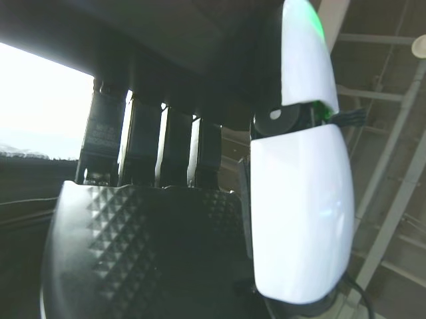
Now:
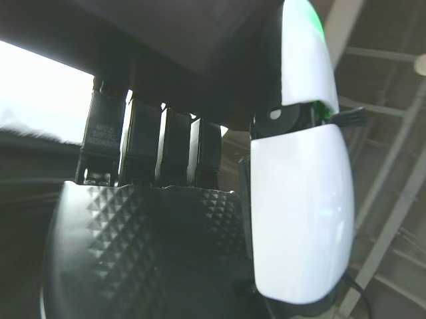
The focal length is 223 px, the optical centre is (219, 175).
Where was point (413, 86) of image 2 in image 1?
[410, 69]
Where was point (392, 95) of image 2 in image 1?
[389, 80]
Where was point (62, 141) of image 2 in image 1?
[50, 158]
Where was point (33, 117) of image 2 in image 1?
[18, 139]
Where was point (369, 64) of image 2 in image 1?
[364, 49]
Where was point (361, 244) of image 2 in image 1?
[365, 232]
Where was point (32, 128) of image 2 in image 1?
[20, 149]
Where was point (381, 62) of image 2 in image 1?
[376, 47]
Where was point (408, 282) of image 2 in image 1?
[415, 267]
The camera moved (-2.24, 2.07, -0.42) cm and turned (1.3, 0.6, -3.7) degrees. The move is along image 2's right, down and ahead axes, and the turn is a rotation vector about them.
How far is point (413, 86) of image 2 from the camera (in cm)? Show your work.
In image 1: (410, 69)
Lens distortion: too large to triangulate
Estimated depth ≈ 174.4 cm
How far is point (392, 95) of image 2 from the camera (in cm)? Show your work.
In image 1: (389, 80)
Lens distortion: too large to triangulate
Estimated depth ≈ 181.2 cm
